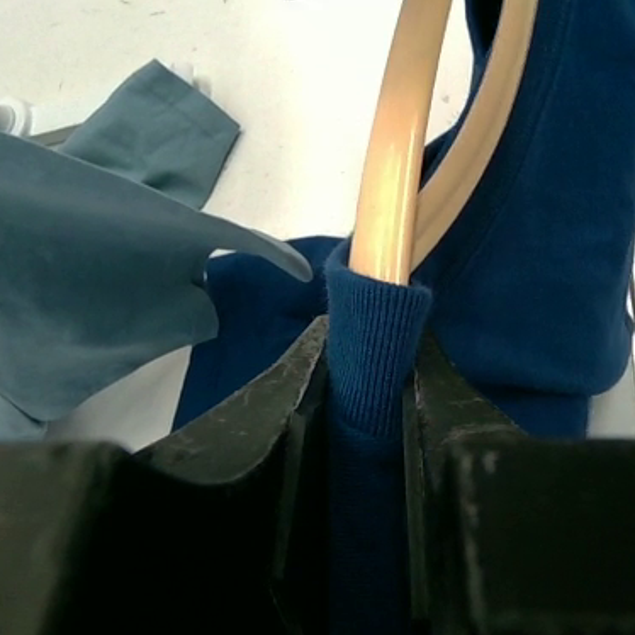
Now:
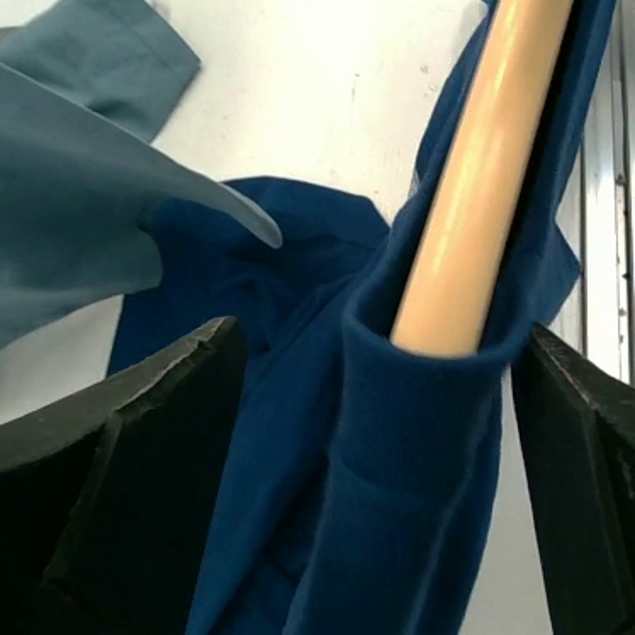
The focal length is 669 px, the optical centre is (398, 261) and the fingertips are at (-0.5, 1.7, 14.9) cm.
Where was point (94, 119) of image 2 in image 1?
[129, 185]
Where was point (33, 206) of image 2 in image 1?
[84, 269]
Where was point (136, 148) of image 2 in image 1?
[170, 206]
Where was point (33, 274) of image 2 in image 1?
[92, 331]
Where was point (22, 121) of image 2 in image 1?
[56, 190]
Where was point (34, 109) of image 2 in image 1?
[61, 176]
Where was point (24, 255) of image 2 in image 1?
[82, 314]
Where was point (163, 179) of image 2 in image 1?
[199, 231]
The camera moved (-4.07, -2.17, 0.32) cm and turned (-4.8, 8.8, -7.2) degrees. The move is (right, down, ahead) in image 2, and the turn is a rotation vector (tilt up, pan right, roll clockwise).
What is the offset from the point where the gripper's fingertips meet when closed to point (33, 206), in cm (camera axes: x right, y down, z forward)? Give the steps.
Same point in image 1: (84, 269)
Lens distortion: small
Without the rotation = (84, 269) rotated by (4.8, -8.8, 7.2) degrees = (-49, 161)
Disparity in x = -49 - 33 = -82 px
Pixels from centre = -49 - 398 = -447 px
Depth = (focal length * move right - pixels from centre * move ahead) / disparity = (669 * (-4.07) - (-447) * 0.32) / (-82) = (-2722.83 - (-143.04)) / (-82) = -2579.79 / (-82) = 31.5 cm
Right of the camera: about -17.4 cm
Down from the camera: about -2.6 cm
From the fingertips = (right, down, depth) - fingertips = (-17.4, -2.6, 31.5) - (-0.5, 1.7, 14.9) = (-16.9, -4.3, 16.6) cm
Between the fingers? no
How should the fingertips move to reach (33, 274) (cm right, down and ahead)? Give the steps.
Same point in image 1: (92, 331)
Lens distortion: small
Without the rotation = (92, 331) rotated by (4.8, -8.8, 7.2) degrees = (-45, 229)
Disparity in x = -45 - 33 = -78 px
Pixels from centre = -45 - 398 = -443 px
Depth = (focal length * move right - pixels from centre * move ahead) / disparity = (669 * (-4.07) - (-443) * 0.32) / (-78) = (-2722.83 - (-141.76)) / (-78) = -2581.07 / (-78) = 33.1 cm
Right of the camera: about -18.3 cm
Down from the camera: about 0.7 cm
From the fingertips = (right, down, depth) - fingertips = (-18.3, 0.7, 33.1) - (-0.5, 1.7, 14.9) = (-17.8, -1.0, 18.2) cm
Between the fingers? no
